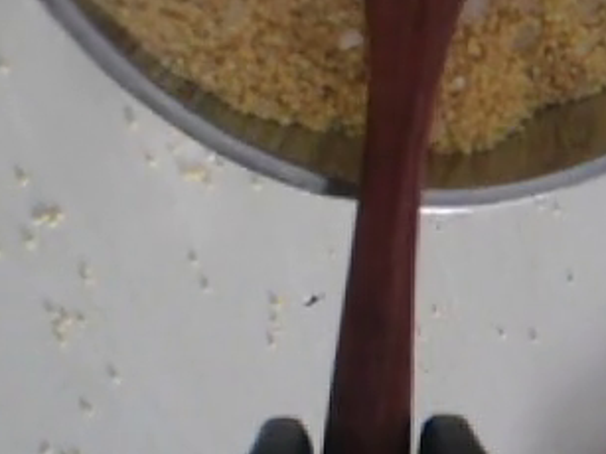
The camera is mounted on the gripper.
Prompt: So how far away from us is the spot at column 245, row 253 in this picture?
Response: The spot at column 245, row 253 sits about 19.8 cm away.

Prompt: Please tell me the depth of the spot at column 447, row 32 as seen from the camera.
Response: It's roughly 12.0 cm from the lens.

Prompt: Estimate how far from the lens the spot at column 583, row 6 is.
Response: 15.2 cm from the camera.

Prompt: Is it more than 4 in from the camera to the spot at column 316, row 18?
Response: yes

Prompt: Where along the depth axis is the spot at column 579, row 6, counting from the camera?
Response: Roughly 15.2 cm.

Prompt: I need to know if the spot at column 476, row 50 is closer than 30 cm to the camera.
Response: yes

